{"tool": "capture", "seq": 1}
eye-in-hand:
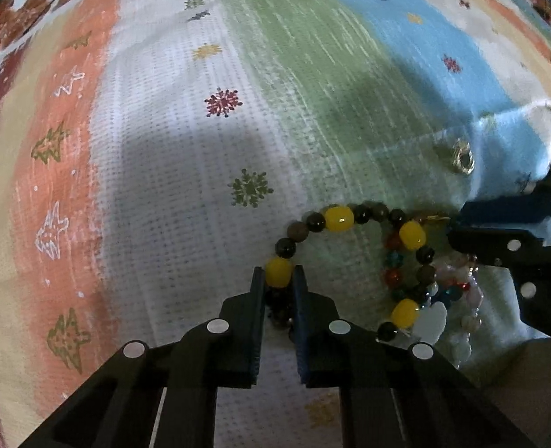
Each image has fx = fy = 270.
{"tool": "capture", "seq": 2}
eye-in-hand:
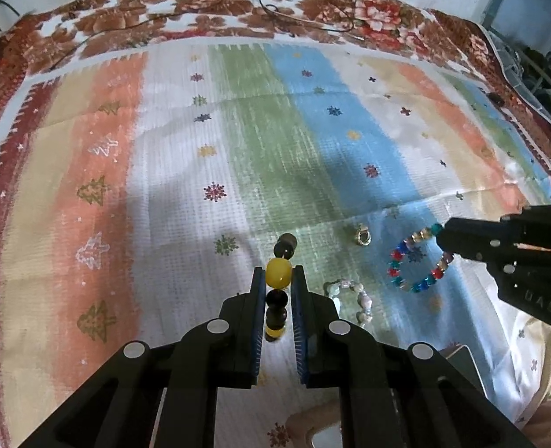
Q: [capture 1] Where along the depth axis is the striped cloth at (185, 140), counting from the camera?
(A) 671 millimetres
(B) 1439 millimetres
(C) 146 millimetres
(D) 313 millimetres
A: C
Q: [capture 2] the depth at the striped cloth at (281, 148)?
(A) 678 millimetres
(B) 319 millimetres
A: B
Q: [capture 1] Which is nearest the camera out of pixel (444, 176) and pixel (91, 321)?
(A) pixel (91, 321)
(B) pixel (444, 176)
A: A
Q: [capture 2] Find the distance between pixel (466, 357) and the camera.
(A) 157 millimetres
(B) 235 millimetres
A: A
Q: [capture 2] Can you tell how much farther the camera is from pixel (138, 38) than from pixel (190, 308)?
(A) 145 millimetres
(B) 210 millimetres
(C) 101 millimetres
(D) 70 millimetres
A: B
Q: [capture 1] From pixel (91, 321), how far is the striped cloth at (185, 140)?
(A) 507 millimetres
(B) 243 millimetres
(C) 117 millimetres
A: C
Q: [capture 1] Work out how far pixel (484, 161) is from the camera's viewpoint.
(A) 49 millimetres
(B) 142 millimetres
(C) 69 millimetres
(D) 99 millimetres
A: B
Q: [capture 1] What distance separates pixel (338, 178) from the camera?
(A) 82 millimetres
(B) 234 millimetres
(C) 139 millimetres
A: C
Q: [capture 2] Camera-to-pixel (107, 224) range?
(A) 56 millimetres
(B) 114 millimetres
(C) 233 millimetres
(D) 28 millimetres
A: C
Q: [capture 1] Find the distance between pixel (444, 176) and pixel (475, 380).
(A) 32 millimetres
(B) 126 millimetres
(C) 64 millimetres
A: B
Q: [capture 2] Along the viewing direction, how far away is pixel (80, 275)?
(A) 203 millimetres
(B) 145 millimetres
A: A
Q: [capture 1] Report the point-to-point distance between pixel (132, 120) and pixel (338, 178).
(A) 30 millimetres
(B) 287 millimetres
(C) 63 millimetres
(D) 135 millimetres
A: D
